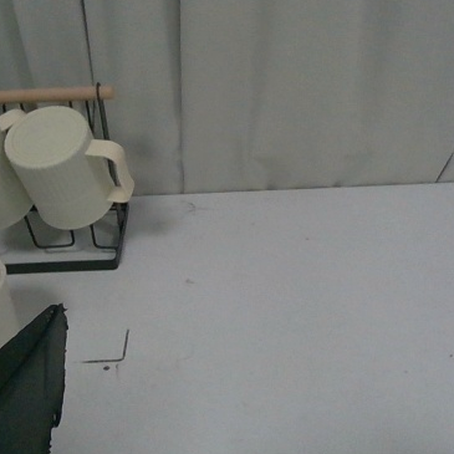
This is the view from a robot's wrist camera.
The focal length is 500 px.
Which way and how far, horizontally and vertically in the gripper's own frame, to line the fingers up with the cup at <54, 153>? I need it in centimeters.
left by 14 cm, down by 11 cm
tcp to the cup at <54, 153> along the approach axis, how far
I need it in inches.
12 in
